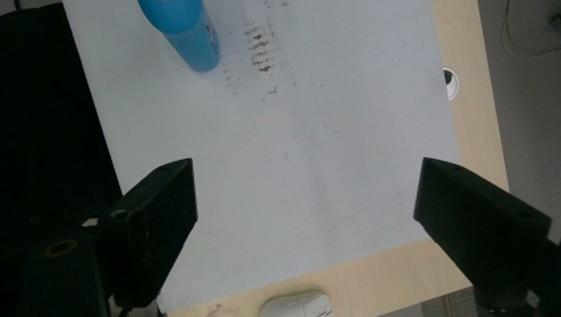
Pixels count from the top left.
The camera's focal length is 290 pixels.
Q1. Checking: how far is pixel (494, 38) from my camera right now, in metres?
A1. Estimated at 1.185 m.

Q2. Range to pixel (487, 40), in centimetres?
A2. The camera is 118.3 cm from pixel (487, 40).

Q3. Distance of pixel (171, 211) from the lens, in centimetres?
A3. 8.6 cm.

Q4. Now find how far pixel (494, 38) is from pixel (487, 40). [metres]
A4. ~0.030 m

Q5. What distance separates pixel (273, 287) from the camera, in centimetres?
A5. 45.7 cm, roughly.

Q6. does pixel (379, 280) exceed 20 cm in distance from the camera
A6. Yep

